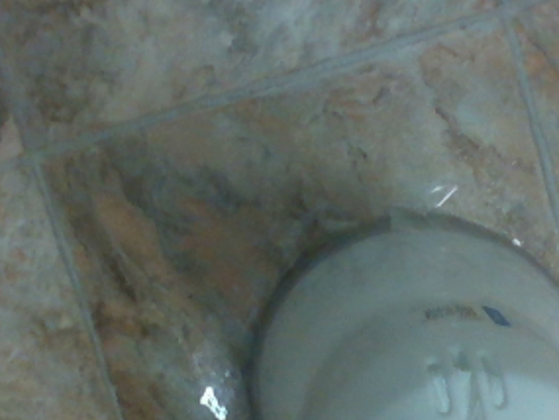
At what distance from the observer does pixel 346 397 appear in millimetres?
347

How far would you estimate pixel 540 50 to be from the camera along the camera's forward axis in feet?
1.535

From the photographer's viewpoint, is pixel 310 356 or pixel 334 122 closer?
pixel 310 356

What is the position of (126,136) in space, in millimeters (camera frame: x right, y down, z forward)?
(-61, -29, 475)

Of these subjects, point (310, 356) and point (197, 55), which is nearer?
point (310, 356)

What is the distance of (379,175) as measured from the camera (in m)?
0.475

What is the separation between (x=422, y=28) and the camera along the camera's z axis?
1.537 feet

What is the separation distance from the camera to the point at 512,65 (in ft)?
1.538

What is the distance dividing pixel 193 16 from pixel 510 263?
0.156 m

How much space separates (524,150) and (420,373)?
169 millimetres

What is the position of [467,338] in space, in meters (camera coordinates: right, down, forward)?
(0.055, 0.038, 0.345)

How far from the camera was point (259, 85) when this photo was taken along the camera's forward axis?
473mm

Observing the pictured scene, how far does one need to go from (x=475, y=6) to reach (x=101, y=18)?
0.479 ft

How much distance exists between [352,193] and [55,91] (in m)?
0.124

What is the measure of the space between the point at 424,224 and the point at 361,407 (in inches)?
5.99

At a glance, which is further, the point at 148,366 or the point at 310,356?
the point at 148,366

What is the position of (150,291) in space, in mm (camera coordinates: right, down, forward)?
(-52, 33, 481)

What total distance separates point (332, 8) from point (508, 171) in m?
0.095

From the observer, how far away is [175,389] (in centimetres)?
48.5

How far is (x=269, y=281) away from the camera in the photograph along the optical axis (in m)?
0.480

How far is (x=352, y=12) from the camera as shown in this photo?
469 millimetres
